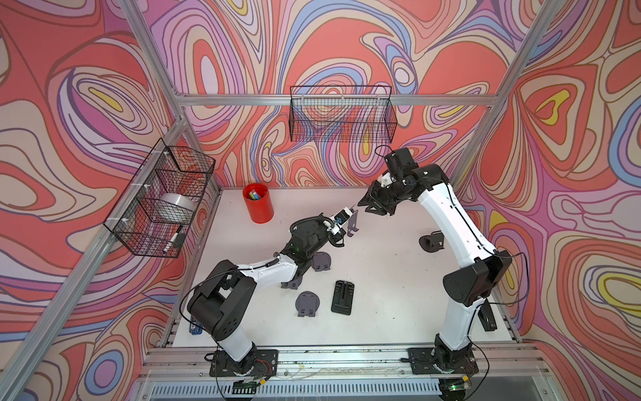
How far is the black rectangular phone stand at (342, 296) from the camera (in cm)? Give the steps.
Opposite edges: (339, 313), (346, 280)
Real span ≈ 11.3 cm
Apparent span = √((346 − 339)² + (313 − 280)²) = 34 px
Focal length ≈ 240 px
Depth = focal length × real span ÷ apparent span = 240 × 11.3 ÷ 34 = 79.8 cm
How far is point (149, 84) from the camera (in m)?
0.795
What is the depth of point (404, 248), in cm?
101.5
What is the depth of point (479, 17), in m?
0.745
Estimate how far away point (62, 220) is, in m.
0.526
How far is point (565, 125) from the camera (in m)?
0.668
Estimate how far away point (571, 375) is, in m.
0.669
